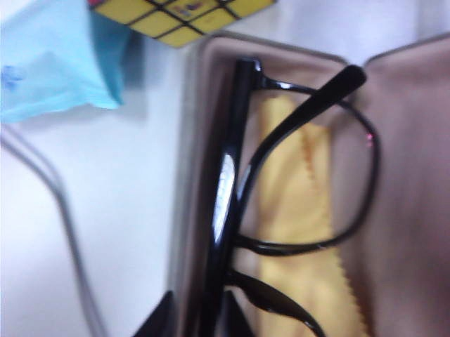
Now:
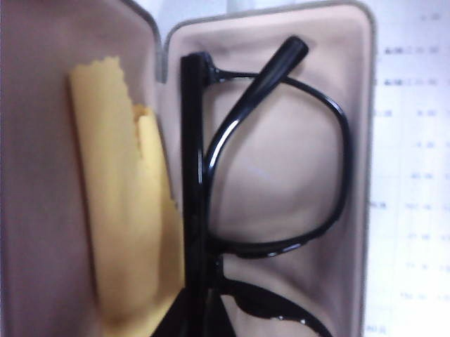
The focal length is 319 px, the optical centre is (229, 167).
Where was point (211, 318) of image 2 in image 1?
on the gripper
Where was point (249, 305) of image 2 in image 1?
moved
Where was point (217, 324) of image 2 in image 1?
on the gripper
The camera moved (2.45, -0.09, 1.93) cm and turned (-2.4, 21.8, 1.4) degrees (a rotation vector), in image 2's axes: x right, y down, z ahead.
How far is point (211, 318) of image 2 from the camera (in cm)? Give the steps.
In image 1: it moves with the camera, so can't triangulate
Estimated depth ≈ 8.2 cm
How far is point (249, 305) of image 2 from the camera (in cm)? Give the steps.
In image 1: it moved, so can't triangulate
Estimated depth ≈ 11.3 cm
